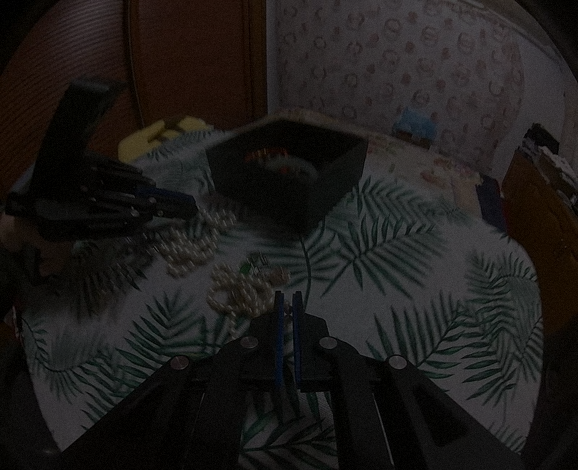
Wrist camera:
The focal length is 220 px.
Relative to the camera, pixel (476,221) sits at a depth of 8.3 inches.
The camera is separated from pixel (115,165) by 6.3 inches.
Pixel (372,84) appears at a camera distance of 57.9 inches.
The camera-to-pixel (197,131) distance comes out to 16.2 inches.
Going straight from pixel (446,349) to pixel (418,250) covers 3.8 inches.
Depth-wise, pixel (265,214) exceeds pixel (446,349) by 3.6 inches.
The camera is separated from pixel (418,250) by 7.2 inches.
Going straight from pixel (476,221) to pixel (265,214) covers 10.5 inches.
